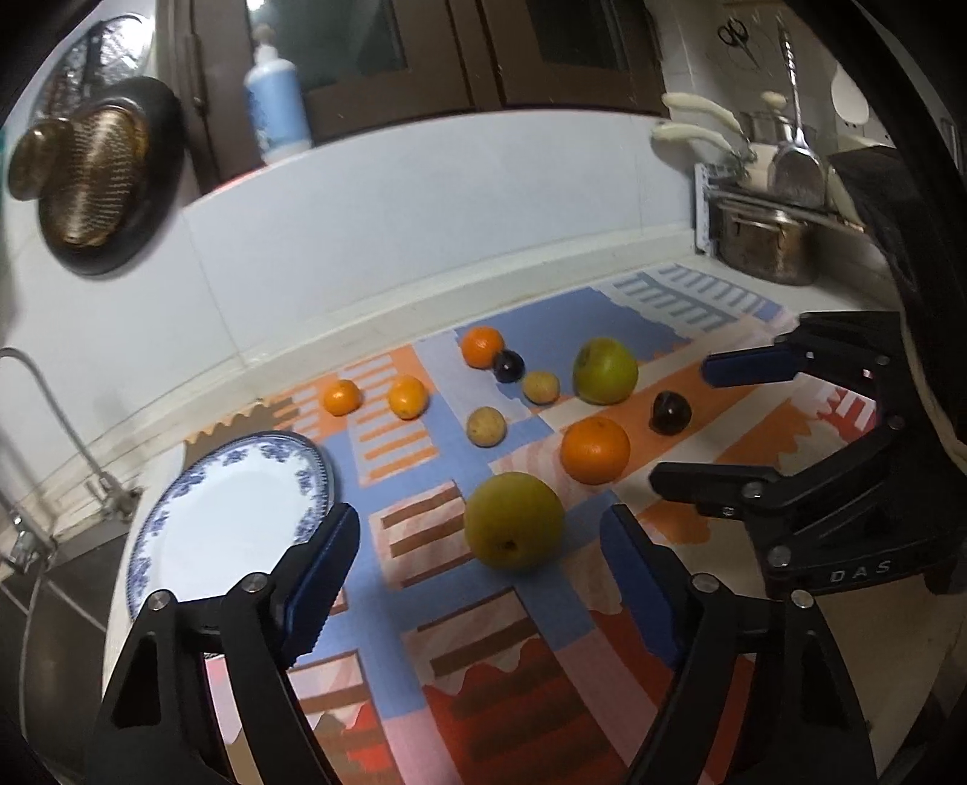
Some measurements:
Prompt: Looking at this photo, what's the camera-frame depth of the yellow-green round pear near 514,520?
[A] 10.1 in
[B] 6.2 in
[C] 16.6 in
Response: [B]

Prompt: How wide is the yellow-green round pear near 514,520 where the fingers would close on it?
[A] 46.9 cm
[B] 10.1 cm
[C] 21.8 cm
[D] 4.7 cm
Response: [D]

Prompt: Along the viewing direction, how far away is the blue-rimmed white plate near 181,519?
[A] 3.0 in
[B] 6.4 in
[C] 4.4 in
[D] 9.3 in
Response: [D]

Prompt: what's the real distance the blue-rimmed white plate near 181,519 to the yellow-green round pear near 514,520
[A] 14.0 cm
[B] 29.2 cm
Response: [B]

